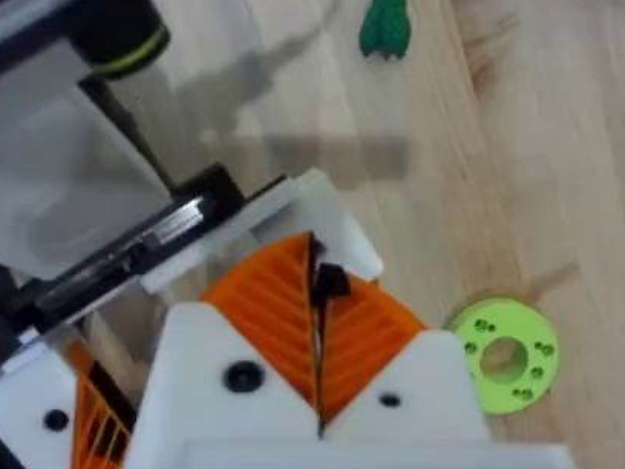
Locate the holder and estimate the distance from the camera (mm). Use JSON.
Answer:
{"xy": [325, 206], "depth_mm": 235}

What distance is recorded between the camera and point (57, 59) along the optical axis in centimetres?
12.3

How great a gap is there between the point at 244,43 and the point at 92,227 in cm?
23.6

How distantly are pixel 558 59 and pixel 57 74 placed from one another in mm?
383

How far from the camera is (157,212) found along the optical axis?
21.4 cm

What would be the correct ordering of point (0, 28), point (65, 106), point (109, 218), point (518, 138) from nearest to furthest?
point (0, 28) → point (65, 106) → point (109, 218) → point (518, 138)

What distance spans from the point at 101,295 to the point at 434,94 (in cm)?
28.2

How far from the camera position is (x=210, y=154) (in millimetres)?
400

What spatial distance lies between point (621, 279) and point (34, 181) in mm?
432

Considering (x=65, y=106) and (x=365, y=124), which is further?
(x=365, y=124)

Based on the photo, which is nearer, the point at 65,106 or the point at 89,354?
the point at 65,106

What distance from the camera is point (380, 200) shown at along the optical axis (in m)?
0.42

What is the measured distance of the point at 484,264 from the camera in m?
0.43

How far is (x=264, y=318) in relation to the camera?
0.531 feet

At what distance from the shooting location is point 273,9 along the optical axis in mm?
389

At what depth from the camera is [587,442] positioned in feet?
1.52

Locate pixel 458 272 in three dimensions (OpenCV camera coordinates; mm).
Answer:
(112, 29, 430)

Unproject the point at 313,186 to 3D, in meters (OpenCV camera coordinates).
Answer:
(0.000, -0.020, 0.231)
